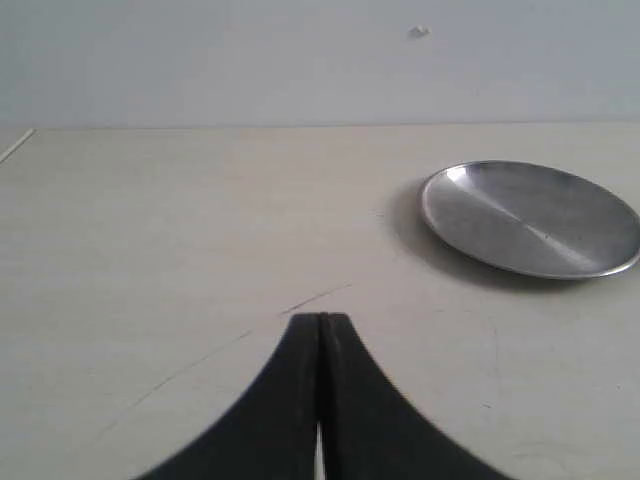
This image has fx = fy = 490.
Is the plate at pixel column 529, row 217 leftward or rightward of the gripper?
right

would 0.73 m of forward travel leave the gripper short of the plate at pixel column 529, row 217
nope

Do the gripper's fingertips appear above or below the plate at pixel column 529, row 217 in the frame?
below

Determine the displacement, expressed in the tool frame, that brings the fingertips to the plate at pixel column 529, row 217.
right by 0.204 m, then down by 0.097 m, then forward by 0.351 m

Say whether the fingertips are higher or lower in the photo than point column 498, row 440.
higher

